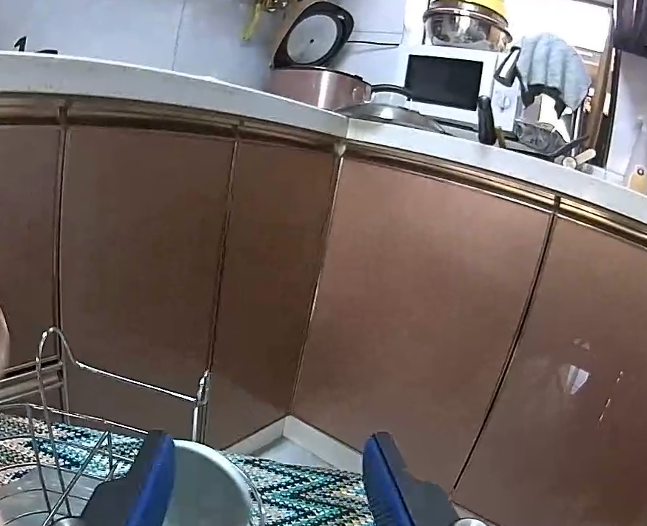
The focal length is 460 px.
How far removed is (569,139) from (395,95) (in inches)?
19.96

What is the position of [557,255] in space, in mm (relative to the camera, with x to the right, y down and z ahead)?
(412, -25, 730)

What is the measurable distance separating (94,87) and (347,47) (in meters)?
1.233

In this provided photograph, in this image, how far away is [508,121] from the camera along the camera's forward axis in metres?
1.204

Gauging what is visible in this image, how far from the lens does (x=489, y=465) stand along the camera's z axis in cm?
82.2

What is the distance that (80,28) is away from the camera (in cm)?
89.2

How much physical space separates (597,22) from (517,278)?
3.383ft

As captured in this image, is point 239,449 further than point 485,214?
Yes

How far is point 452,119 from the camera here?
130.4 cm

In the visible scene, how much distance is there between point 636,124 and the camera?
1.038 m

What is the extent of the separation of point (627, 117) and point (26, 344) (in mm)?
1468

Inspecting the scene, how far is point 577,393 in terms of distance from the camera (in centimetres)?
72.0

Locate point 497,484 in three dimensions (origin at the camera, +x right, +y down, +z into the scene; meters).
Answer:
(0.372, 0.437, 0.811)

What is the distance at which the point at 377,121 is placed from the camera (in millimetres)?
906

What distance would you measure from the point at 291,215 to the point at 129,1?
0.745 meters

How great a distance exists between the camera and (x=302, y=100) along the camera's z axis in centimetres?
130.0

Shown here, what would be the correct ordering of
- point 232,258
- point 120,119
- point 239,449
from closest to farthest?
point 120,119
point 232,258
point 239,449

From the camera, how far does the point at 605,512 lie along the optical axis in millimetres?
682

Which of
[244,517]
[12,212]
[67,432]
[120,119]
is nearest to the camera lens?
[244,517]

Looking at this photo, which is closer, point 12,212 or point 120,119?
point 12,212

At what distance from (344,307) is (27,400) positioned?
65.9cm

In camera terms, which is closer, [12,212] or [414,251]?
[12,212]

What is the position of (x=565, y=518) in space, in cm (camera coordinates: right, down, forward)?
(51.4, 48.9, 72.8)
